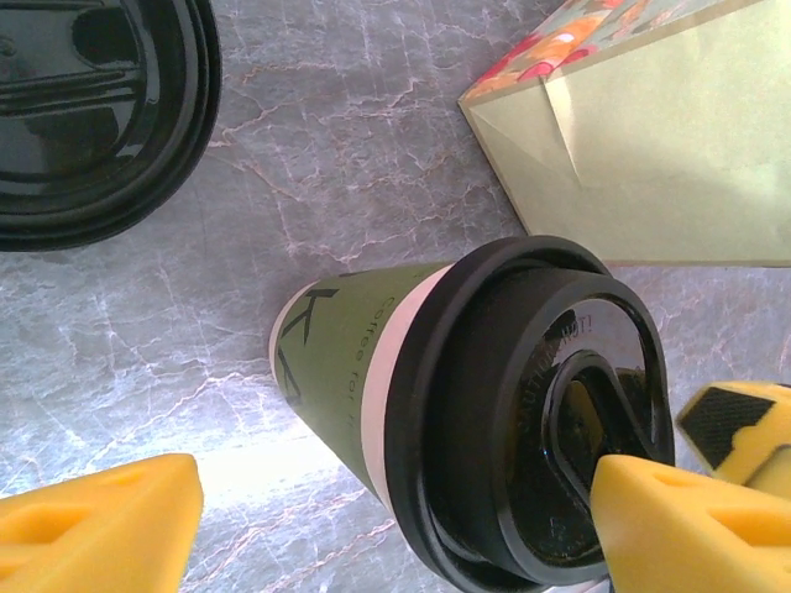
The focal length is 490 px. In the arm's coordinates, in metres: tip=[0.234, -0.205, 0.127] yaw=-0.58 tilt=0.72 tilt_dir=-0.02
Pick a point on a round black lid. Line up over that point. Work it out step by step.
Round black lid: pixel (111, 80)
Where the gripper would land: (218, 367)
Offset right in the picture ≈ -0.035 m
Offset up in the picture ≈ 0.088 m
Picture right, in the arm's axes = (cos(yaw), sin(yaw)) = (cos(-0.58), sin(-0.58)) = (0.836, -0.548)
Picture up, in the arm's axes = (-sin(yaw), cos(yaw)) = (0.548, 0.836)
Move = offset right · picture right + offset up · picture up = -0.035 · (0.836, -0.548) + 0.088 · (0.548, 0.836) = (0.019, 0.093) m
Target = tip + move = (0.234, -0.205) + (0.019, 0.093) = (0.253, -0.112) m
Length of the move = √(0.019² + 0.093²) = 0.095 m
Lined up before moving (within 0.02 m)? 0.095 ≥ 0.02, so no
